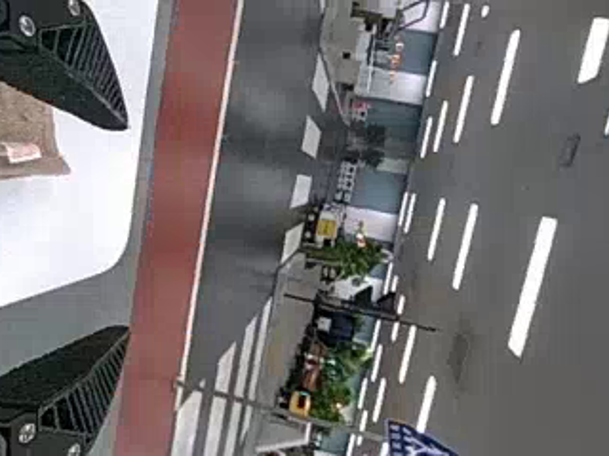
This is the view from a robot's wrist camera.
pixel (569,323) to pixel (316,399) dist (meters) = 7.86
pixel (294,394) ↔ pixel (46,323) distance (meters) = 8.09
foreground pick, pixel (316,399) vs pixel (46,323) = pixel (46,323)
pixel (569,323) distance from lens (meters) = 3.01
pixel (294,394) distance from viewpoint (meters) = 8.88
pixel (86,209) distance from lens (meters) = 0.38
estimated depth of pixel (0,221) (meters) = 0.29
